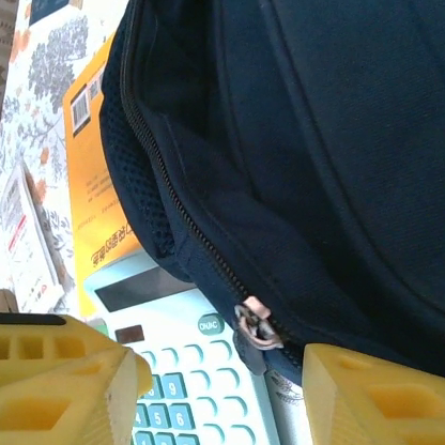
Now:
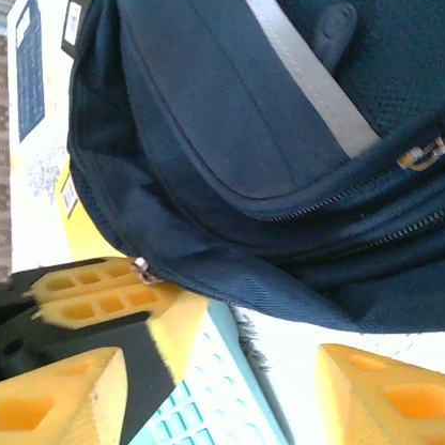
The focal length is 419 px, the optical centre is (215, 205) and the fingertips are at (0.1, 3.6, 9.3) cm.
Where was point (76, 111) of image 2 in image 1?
[139, 49]
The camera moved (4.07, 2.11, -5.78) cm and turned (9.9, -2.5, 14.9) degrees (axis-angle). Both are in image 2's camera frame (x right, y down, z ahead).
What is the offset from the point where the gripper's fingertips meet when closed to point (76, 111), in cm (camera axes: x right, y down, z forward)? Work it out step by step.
In image 1: (139, 49)
Lens distortion: small
Corrected for the turn = (139, 49) rotated by (-9.9, 2.5, -14.9) degrees = (134, 148)
Disparity in x = 134 - 76 = 58 px
Pixels from centre = 134 - 215 = -81 px
Depth = (focal length · move right - pixels from centre · move ahead) / disparity = (419 · 4.07 - (-81) · (-5.78)) / 58 = (1705.33 - 468.18) / 58 = 1237.15 / 58 = 21.3 cm
Right of the camera = (x - centre x) · depth / focal length = (76 - 215) · 21.3 / 419 = -7.1 cm
Down from the camera = (y - centre y) · depth / focal length = (111 - 205) · 21.3 / 419 = -4.8 cm
From the fingertips = (right, down, depth) - fingertips = (-7.1, -4.8, 21.3) - (0.1, 3.6, 9.3) = (-7.2, -8.4, 12.0) cm
Between the fingers? no
